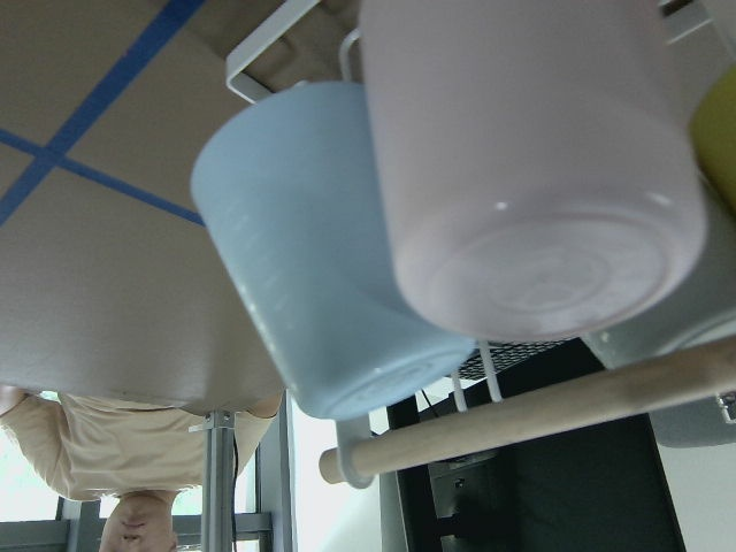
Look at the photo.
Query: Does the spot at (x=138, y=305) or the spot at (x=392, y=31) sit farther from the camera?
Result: spot at (x=138, y=305)
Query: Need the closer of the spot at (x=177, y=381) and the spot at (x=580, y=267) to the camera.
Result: spot at (x=580, y=267)
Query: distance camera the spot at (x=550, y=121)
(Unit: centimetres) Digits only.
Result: 8.6
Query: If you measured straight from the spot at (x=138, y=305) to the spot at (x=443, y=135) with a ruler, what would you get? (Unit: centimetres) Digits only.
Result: 40.7
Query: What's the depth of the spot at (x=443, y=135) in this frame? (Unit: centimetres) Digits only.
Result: 9.5
